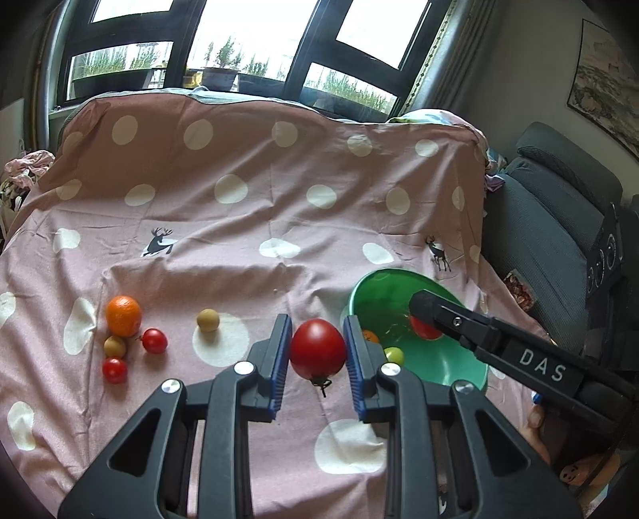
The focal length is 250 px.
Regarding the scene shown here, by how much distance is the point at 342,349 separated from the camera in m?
0.102

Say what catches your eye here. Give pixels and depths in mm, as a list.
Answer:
- red tomato (318, 348): 98 mm

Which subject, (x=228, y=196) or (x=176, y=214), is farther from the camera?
(x=228, y=196)

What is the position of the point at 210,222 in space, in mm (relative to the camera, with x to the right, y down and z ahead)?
(-191, -67, 392)

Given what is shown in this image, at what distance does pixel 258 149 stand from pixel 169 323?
0.401m

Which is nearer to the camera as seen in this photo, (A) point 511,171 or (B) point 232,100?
(B) point 232,100

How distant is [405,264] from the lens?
19.41 inches

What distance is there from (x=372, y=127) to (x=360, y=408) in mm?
689

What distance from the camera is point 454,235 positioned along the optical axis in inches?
23.12

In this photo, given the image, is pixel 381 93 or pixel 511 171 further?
pixel 381 93

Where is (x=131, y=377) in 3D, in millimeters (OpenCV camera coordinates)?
(-199, 122, 179)

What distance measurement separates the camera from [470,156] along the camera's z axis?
1.879 ft

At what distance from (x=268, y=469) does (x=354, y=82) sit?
5.012 feet

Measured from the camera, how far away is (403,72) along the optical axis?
1.048 m

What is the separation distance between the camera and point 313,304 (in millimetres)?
300

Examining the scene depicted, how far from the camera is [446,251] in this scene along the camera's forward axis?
578mm

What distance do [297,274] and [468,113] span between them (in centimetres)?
141.7

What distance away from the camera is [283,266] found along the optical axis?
0.335 meters
